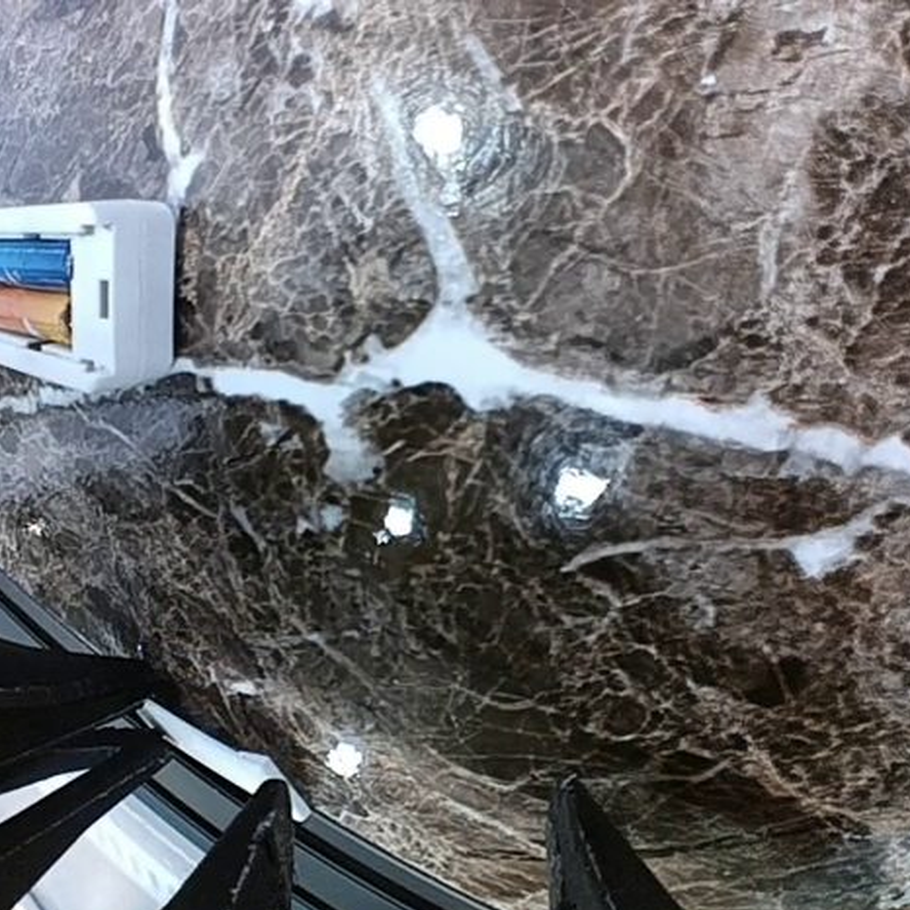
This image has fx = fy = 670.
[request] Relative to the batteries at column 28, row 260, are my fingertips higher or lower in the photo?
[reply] lower
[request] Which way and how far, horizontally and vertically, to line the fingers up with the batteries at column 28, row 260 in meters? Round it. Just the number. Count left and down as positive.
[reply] 0.08, -0.08
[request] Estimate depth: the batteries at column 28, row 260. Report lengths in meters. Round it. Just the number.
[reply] 0.12
